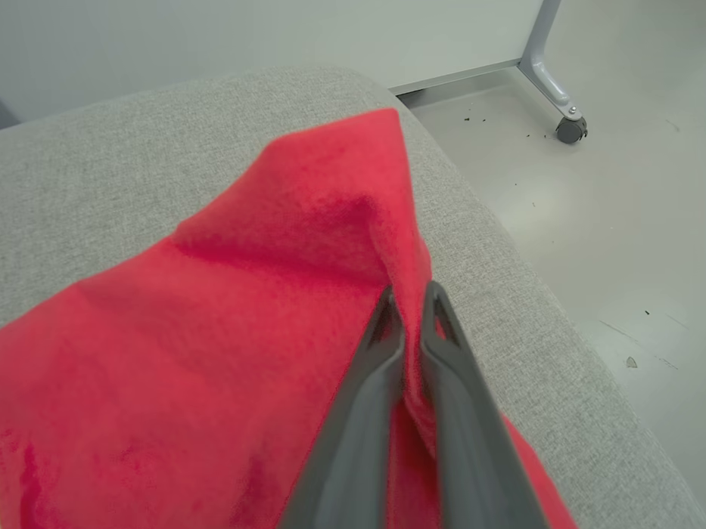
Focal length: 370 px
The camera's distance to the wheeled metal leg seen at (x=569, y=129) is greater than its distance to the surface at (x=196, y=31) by 25.0 centimetres.
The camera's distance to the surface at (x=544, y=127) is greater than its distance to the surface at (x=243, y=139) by 56.5 centimetres.
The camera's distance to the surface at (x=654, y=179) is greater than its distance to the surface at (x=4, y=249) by 53.5 centimetres.
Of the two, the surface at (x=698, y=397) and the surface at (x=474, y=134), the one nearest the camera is the surface at (x=698, y=397).
